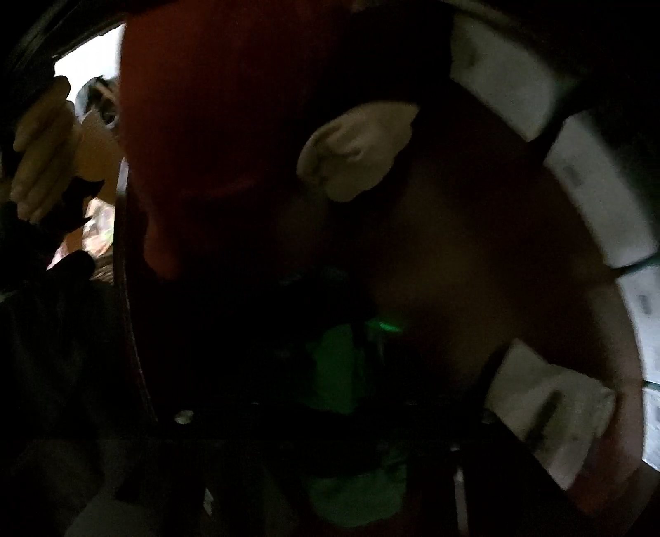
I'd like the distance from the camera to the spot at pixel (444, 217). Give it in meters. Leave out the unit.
0.122

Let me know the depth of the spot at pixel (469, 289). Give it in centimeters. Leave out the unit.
11.4

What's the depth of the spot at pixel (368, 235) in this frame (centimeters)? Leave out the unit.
13.2

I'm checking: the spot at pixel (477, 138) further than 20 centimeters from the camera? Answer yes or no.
No

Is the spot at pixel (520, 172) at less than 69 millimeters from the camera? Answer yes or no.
No

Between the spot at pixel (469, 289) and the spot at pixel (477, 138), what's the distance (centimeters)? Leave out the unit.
9.5

